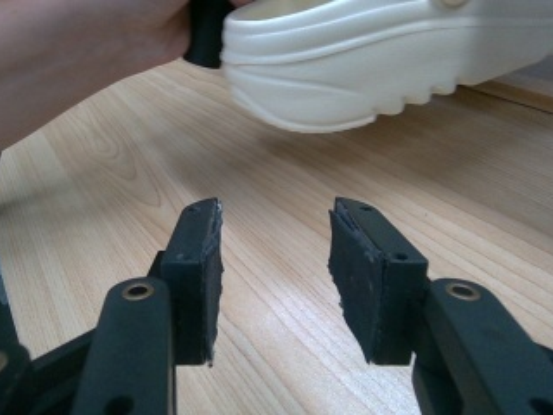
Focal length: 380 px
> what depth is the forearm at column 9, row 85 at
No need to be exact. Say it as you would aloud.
Seven inches.
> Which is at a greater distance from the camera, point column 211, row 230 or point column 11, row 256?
Point column 11, row 256.
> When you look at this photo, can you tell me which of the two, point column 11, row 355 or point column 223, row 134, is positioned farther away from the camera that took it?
Point column 223, row 134.
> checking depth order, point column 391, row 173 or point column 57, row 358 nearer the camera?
Point column 57, row 358.
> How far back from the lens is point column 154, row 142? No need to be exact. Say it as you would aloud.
Eleven inches.
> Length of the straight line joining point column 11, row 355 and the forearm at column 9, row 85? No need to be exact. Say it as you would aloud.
Seven inches.
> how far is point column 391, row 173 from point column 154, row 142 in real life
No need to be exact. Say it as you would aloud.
Seven inches.
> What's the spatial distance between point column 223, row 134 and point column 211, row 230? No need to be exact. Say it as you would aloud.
Eight inches.
